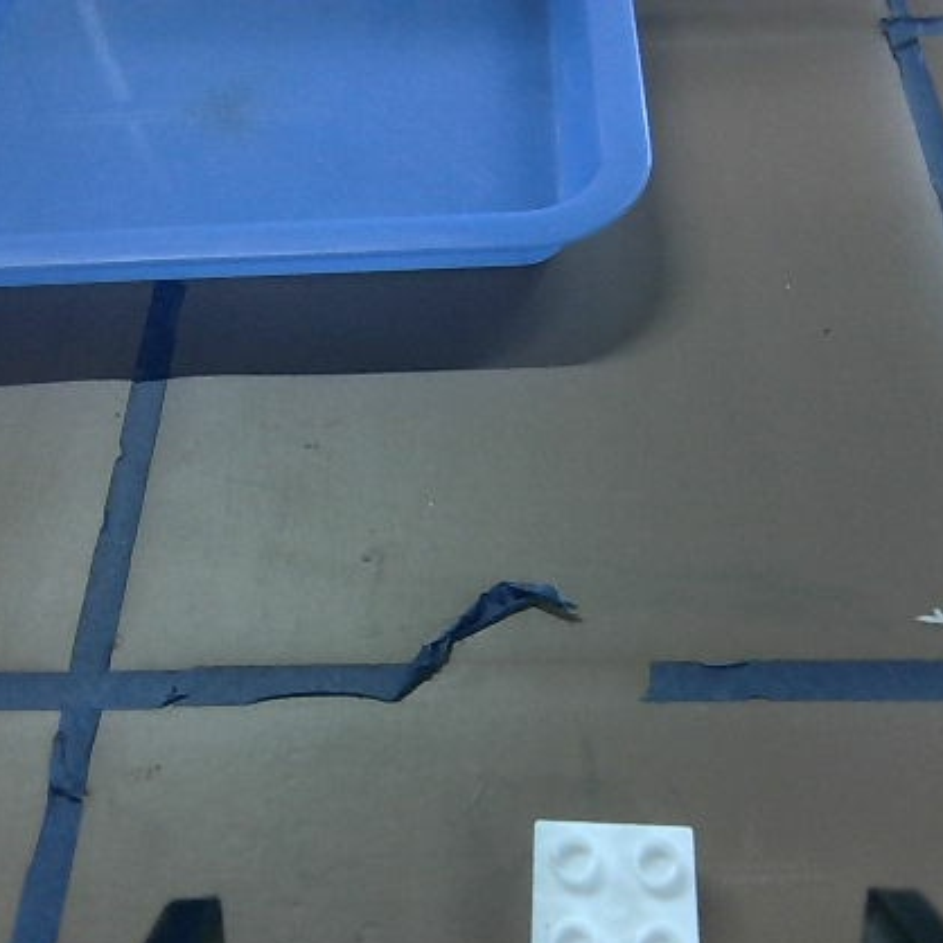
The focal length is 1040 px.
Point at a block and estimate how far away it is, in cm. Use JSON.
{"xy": [614, 885], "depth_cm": 20.3}
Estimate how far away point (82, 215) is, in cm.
33.4
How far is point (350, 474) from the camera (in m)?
0.279
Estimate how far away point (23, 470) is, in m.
0.287
